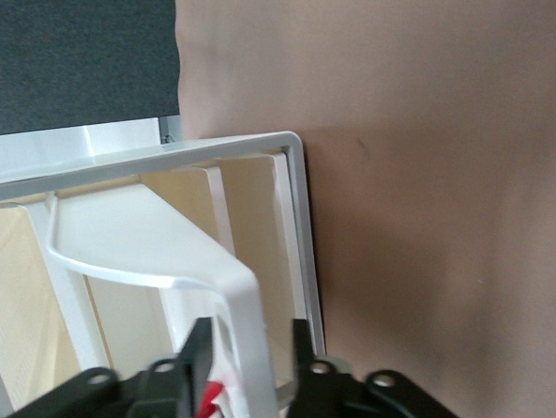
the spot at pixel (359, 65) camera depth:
26.0 cm
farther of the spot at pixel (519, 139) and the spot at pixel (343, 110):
the spot at pixel (343, 110)
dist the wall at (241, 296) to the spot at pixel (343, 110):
18.0 cm
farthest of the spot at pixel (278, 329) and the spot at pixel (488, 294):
the spot at pixel (278, 329)
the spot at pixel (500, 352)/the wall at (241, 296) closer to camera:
the wall at (241, 296)
